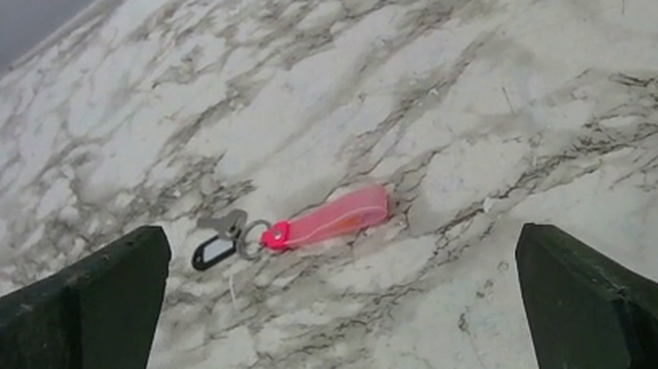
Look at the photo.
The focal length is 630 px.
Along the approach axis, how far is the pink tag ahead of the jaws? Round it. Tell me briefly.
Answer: The pink tag: 13 cm.
